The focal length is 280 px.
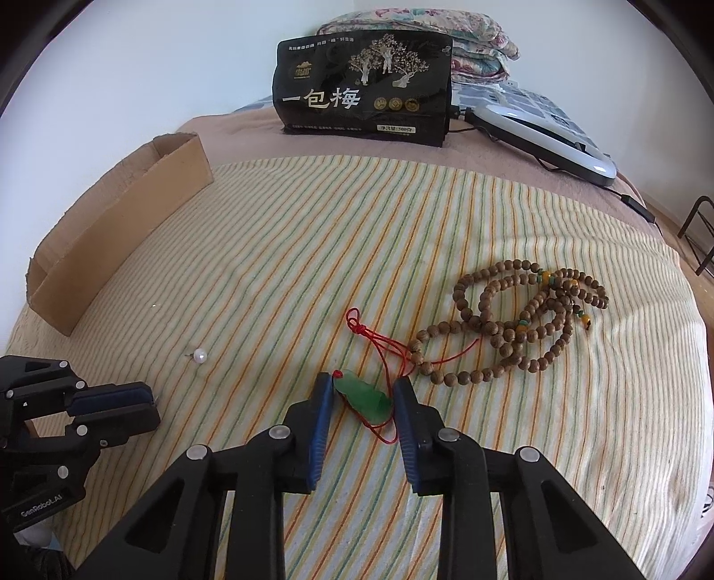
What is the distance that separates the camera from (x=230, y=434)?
0.377 ft

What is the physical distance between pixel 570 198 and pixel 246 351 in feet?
1.094

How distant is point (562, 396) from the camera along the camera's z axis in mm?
111

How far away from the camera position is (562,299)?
13.1 centimetres

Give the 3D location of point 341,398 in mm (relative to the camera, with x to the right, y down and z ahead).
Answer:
(-8, 41, 124)

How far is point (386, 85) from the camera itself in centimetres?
24.1

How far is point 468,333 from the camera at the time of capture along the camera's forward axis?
136 mm

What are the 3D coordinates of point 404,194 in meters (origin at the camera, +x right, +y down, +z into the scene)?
(0.037, -0.094, 0.208)

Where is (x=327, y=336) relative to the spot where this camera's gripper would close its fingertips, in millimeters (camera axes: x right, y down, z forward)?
(-17, -23, 13)

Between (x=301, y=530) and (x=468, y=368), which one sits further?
(x=468, y=368)

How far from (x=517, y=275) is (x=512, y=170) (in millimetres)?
183

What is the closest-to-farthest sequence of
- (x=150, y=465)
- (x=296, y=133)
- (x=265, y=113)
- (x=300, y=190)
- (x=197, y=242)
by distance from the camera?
(x=150, y=465), (x=197, y=242), (x=300, y=190), (x=296, y=133), (x=265, y=113)

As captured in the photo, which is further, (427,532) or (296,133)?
(296,133)

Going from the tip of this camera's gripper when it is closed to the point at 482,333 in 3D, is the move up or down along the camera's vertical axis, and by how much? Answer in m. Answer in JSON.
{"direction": "up", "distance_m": 0.024}

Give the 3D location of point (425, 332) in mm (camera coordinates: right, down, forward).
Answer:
(34, 11, 137)

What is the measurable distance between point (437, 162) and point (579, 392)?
24.8 centimetres

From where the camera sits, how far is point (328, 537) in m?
0.087

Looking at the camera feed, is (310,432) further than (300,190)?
No

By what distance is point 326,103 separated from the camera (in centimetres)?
27.7

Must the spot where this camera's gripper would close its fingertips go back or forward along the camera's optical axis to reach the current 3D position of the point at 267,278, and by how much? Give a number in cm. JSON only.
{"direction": "forward", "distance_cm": 3.8}

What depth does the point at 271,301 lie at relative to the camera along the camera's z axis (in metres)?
0.157

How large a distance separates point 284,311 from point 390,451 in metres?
0.094

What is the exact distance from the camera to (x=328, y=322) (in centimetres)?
14.7

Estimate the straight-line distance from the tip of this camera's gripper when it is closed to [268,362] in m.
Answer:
0.049

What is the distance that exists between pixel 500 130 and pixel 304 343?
13.90 inches

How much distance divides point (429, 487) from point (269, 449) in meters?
0.048

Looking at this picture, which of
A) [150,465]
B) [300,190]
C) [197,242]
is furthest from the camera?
[300,190]
